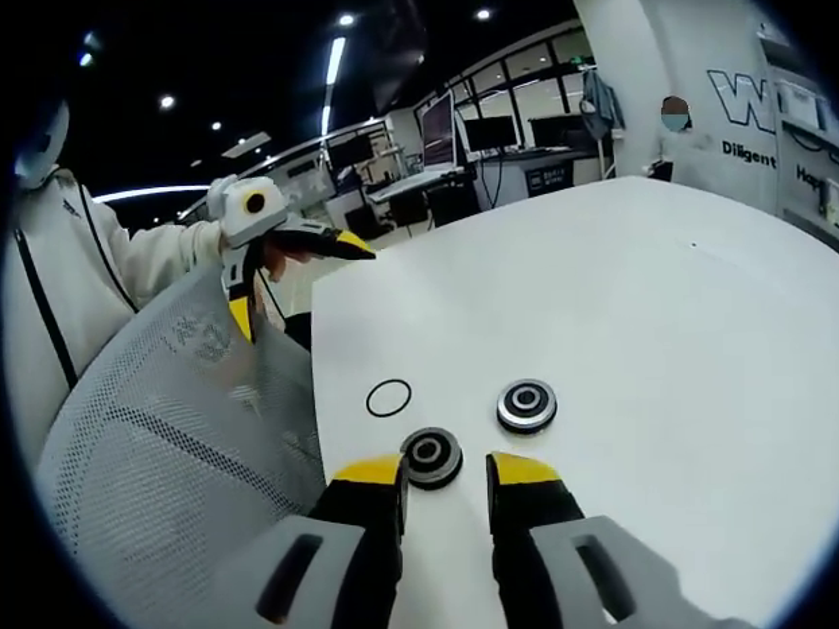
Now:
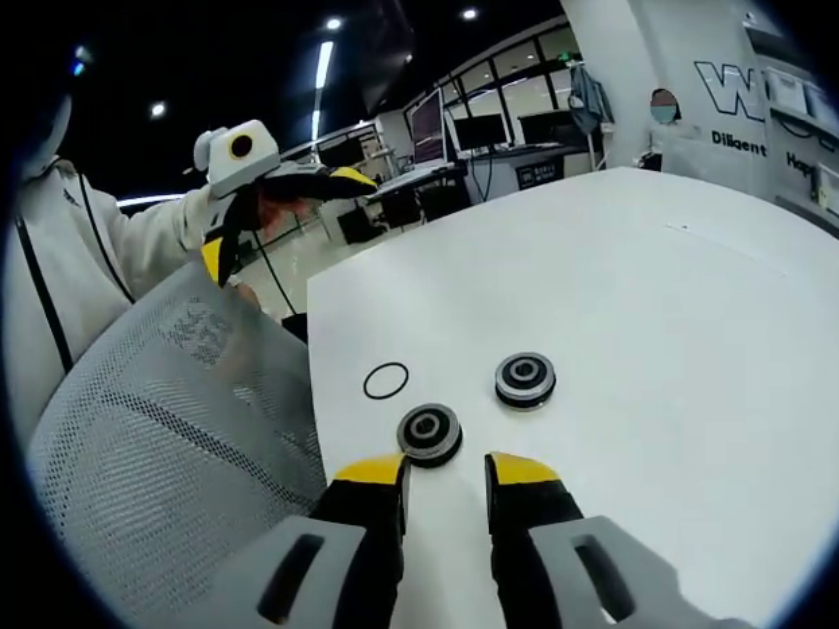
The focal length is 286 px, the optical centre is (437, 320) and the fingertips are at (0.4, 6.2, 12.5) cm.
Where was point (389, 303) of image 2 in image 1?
[394, 315]
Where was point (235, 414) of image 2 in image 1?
[238, 426]
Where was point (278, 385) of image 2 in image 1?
[280, 395]
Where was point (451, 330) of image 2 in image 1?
[455, 348]
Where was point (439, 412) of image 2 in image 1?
[441, 437]
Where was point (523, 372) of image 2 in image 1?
[525, 400]
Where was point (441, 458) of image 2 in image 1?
[441, 482]
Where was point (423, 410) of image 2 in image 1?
[425, 433]
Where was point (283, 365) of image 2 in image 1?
[286, 373]
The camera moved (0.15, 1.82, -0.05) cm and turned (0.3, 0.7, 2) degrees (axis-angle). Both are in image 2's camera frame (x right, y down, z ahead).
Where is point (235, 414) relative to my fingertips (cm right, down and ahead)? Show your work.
Match in image 1: (238, 426)
Lens distortion: too large to triangulate
Depth by eye ≈ 18.3 cm
Right of the camera ≈ -16.7 cm
Down from the camera ≈ 7.7 cm
Offset = (right, down, depth) − fingertips = (-16.7, 7.7, 18.3) − (0.4, 6.2, 12.5) = (-17.1, 1.5, 5.8) cm
Would closing now pinch that exact spot? no
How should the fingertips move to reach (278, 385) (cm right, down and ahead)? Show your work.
Match in image 1: (280, 395)
Lens distortion: too large to triangulate
Depth by eye ≈ 26.2 cm
Right of the camera ≈ -16.8 cm
Down from the camera ≈ 6.8 cm
Offset = (right, down, depth) − fingertips = (-16.8, 6.8, 26.2) − (0.4, 6.2, 12.5) = (-17.2, 0.6, 13.7) cm
Would closing now pinch that exact spot? no
